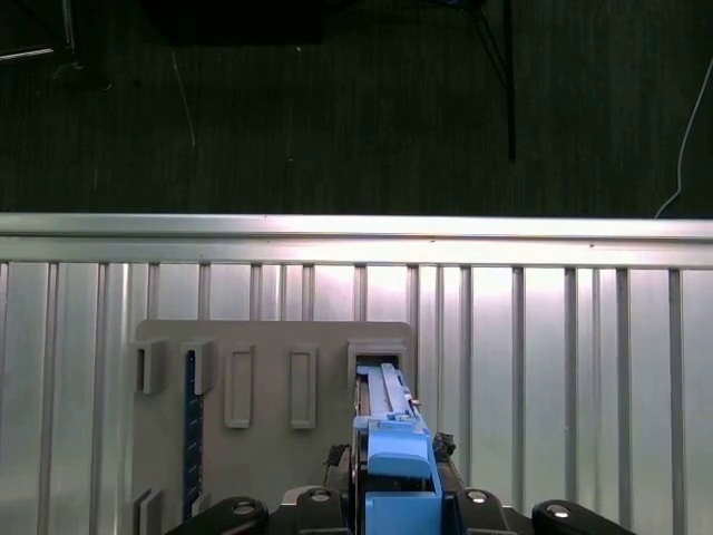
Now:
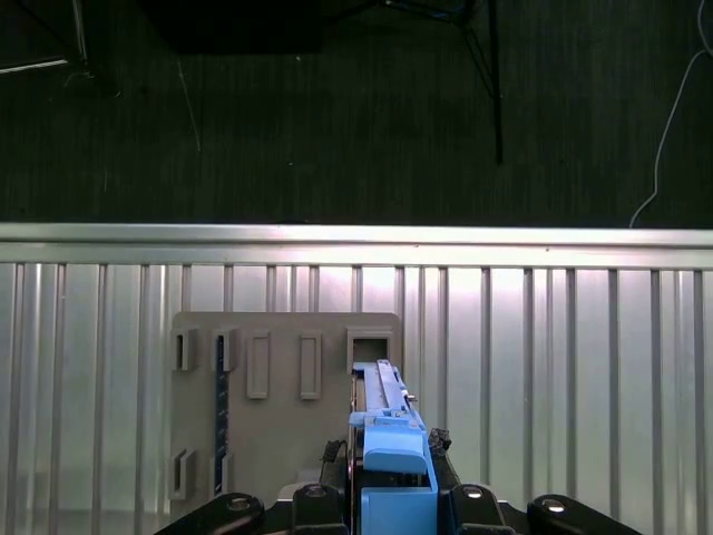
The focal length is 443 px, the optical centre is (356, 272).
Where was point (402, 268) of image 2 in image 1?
[416, 267]
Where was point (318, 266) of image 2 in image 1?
[313, 265]
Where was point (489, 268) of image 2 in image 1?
[522, 267]
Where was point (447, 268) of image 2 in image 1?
[470, 267]
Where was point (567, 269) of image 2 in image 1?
[618, 268]
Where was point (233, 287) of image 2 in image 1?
[210, 290]
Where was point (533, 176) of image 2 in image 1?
[548, 173]
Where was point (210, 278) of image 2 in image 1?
[182, 279]
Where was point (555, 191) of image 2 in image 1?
[572, 188]
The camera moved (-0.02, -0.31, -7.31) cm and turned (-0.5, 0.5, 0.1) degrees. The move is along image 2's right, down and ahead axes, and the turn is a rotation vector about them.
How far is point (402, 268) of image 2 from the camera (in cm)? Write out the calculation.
Match in image 1: (416, 267)
Lens distortion: small
Without the rotation = (416, 267) rotated by (0.5, -0.5, -0.1) degrees = (412, 263)
Shift in x = 412 - 402 = 10 px
Pixels from centre = 412 - 356 = 56 px
Depth = (focal length * move right - pixels from centre * move ahead) / shift = (443 * (-0.02) - 56 * (-7.31)) / 10 = (-8.86 - (-409.36)) / 10 = 400.5 / 10 = 40.0 cm
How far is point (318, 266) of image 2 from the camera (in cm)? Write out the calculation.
Match in image 1: (313, 265)
Lens distortion: small
Without the rotation = (313, 265) rotated by (0.5, -0.5, -0.1) degrees = (309, 261)
Shift in x = 309 - 318 = -9 px, too small to triangulate
Depth by eye ≈ 40.7 cm
